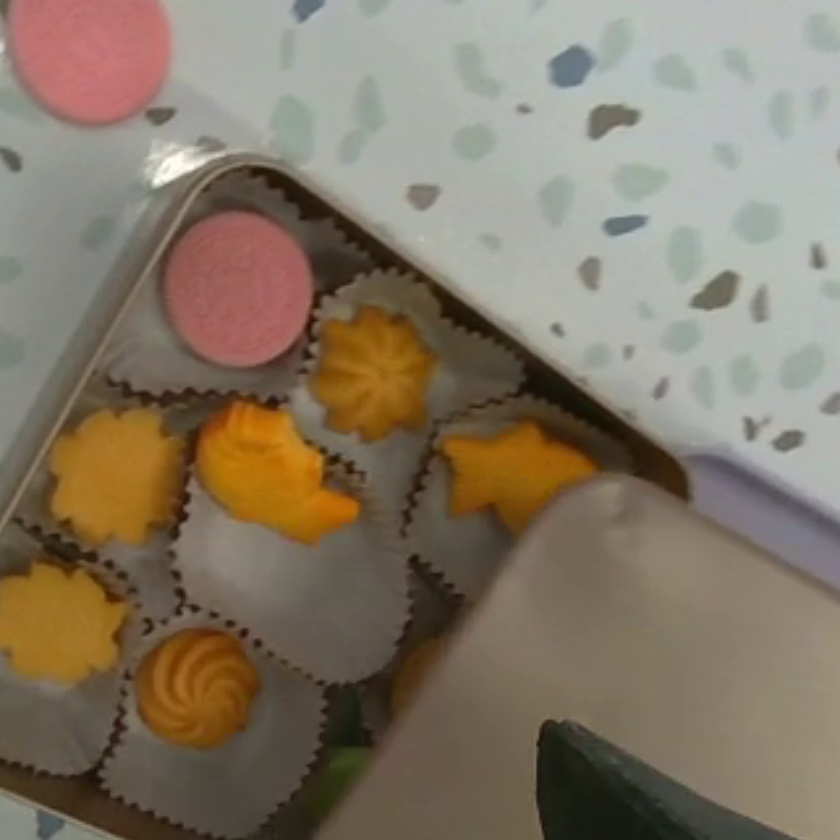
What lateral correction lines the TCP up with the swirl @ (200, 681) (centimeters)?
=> About 2.2 centimeters to the left.
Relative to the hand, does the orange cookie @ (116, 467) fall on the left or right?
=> My answer: left.
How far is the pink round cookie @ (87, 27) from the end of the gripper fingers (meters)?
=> 0.227 meters from the fingertips.
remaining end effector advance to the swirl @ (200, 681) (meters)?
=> 0.118 meters forward.
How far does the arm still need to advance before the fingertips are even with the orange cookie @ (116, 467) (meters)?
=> Approx. 0.145 meters.
